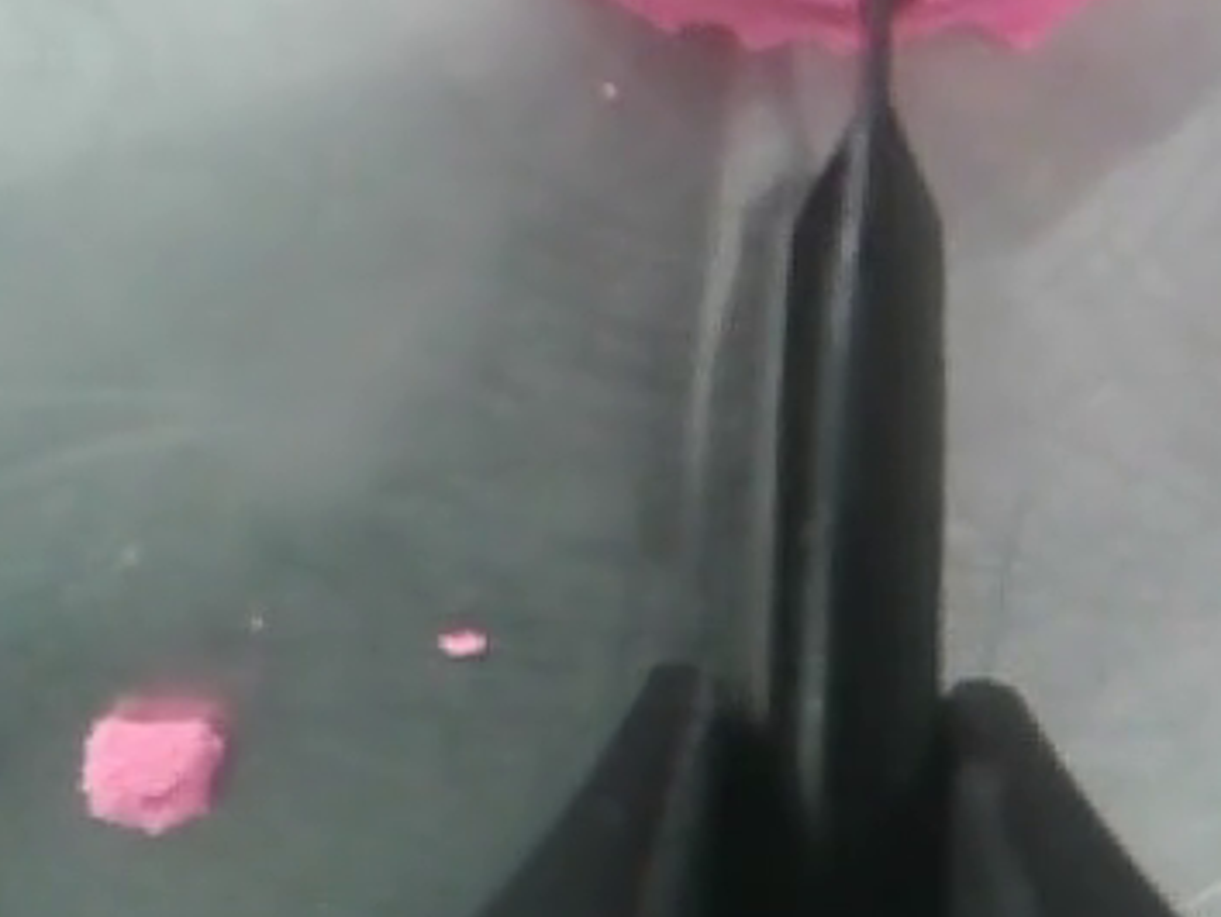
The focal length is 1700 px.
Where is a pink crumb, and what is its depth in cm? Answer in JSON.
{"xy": [153, 763], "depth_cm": 12.8}
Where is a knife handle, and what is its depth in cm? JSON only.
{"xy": [857, 456], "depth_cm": 10.8}
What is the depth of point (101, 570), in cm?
12.6
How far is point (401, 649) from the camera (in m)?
0.130
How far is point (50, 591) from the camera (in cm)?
12.5
